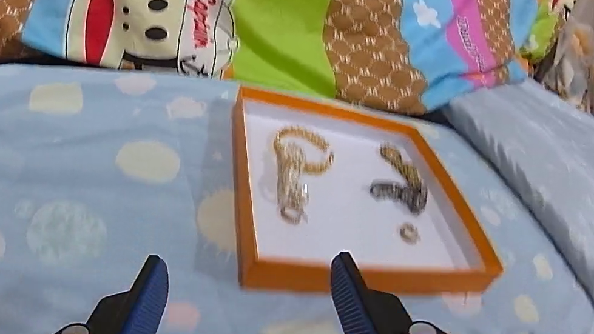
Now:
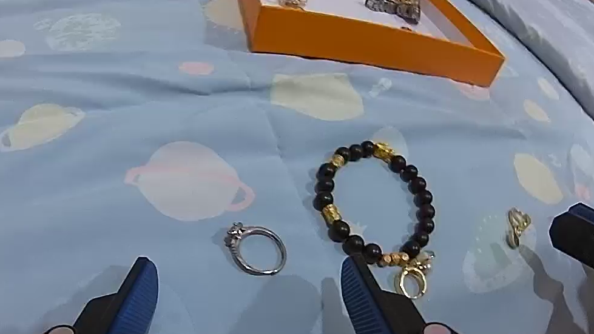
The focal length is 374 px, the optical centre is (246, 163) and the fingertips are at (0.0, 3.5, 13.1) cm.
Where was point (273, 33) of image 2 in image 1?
[265, 276]
